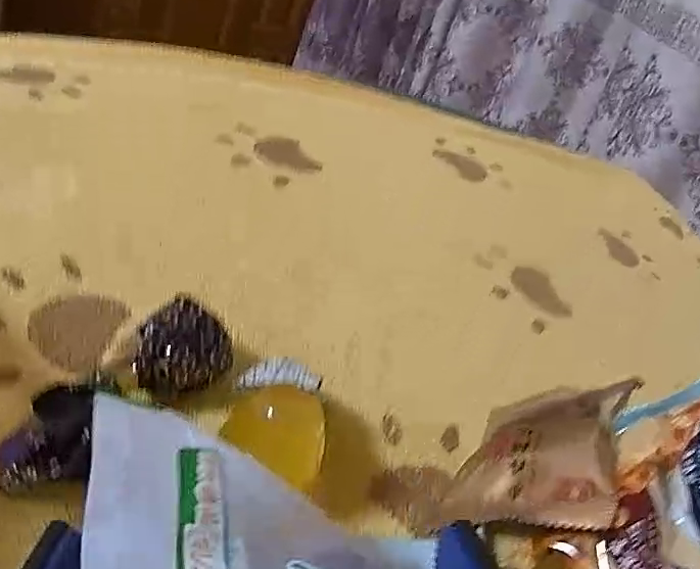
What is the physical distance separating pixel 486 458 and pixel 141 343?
122mm

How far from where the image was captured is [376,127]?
0.452 m

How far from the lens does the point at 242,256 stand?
27.9 centimetres

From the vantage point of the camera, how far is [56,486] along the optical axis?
0.533 feet

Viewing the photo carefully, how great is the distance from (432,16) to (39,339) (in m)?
1.225

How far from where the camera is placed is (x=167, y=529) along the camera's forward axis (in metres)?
0.096

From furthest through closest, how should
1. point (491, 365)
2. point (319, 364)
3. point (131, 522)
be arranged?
1. point (491, 365)
2. point (319, 364)
3. point (131, 522)

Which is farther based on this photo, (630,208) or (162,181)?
(630,208)

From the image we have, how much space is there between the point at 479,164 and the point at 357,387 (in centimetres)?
28.0

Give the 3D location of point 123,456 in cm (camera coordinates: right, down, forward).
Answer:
(-4.1, 3.1, 10.5)

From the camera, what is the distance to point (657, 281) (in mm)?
435

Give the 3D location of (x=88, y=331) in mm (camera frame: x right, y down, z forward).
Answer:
(-94, 16, 214)

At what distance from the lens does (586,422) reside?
19.6 centimetres

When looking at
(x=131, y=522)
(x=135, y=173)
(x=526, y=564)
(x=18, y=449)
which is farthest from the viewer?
(x=135, y=173)

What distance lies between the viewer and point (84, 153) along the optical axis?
0.987ft

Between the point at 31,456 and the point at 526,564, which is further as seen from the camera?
the point at 526,564

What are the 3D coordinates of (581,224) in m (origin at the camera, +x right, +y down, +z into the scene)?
(0.176, -0.049, 0.455)

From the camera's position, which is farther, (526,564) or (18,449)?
(526,564)

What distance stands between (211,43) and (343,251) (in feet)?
4.818

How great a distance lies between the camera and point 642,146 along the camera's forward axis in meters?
0.695

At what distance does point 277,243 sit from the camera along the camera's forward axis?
0.296 metres

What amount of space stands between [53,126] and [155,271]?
13.0 centimetres

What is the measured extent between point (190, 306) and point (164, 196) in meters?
0.114
